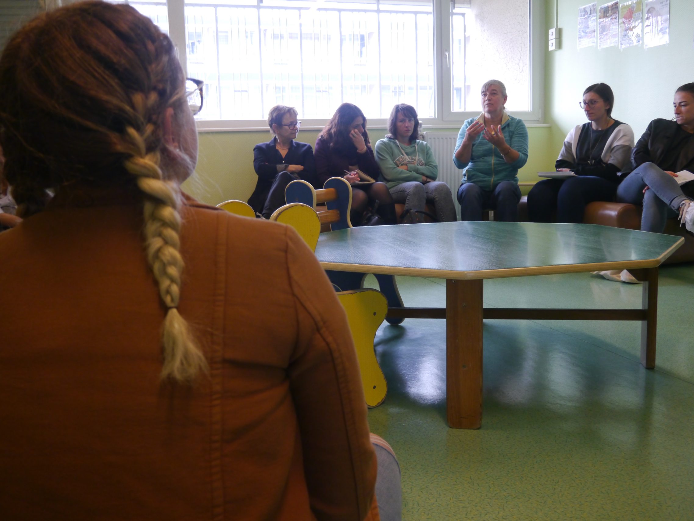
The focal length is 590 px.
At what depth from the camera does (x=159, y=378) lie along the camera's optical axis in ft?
1.66

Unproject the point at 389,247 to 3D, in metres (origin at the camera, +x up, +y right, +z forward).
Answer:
(0.05, 0.15, 2.13)

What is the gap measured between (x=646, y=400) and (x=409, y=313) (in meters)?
0.84

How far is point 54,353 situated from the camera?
1.66ft

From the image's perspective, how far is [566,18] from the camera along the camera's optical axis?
5.54 meters

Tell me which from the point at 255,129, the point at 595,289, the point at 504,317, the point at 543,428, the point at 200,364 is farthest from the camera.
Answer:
the point at 255,129

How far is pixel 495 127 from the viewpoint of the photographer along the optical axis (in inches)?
177

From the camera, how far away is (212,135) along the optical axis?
423 cm

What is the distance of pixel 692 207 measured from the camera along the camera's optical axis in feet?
11.9

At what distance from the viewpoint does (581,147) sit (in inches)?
183

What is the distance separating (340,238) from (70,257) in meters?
1.94

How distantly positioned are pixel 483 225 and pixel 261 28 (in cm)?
323

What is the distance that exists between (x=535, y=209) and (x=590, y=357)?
7.84 feet

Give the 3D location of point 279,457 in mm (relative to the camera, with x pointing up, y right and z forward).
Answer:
(-191, -66, 570)

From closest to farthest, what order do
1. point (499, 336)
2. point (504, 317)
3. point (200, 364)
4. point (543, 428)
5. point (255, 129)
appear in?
point (200, 364) → point (543, 428) → point (504, 317) → point (499, 336) → point (255, 129)

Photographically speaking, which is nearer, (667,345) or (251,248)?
(251,248)

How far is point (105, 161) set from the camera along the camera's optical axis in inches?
20.7

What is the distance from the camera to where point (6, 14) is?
4.48 metres

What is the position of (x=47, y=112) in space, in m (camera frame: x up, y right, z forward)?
(0.13, -0.26, 0.51)

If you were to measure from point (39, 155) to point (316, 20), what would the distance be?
5146mm

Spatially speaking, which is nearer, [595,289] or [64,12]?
[64,12]

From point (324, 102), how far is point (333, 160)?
1.04 metres
